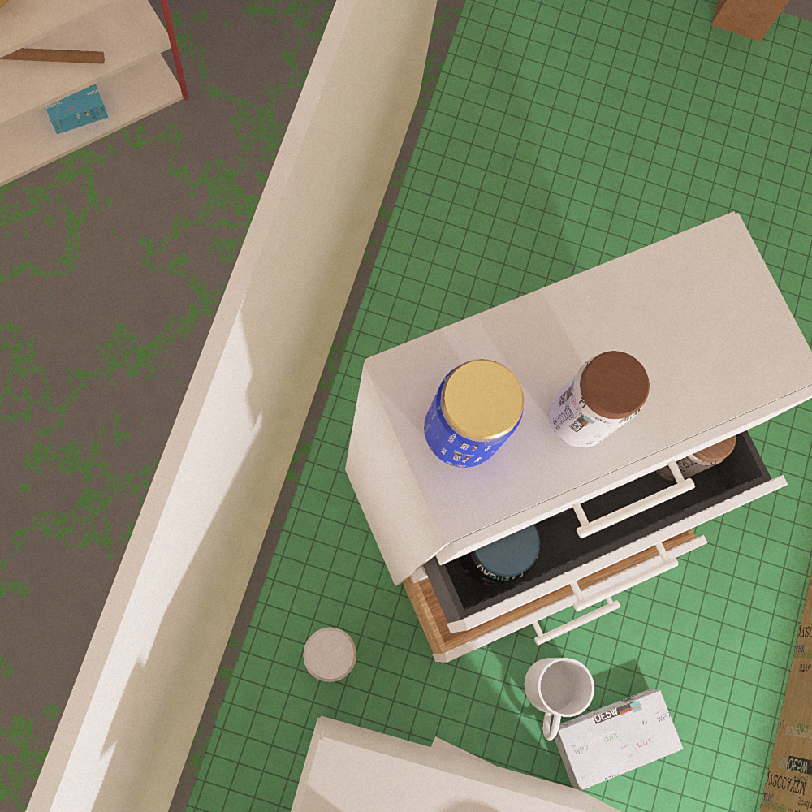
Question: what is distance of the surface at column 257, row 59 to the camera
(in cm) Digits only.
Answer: 257

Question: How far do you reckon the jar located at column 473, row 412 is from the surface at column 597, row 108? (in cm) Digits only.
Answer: 109

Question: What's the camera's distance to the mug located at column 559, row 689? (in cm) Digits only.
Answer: 160

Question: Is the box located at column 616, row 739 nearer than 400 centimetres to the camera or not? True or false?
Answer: true

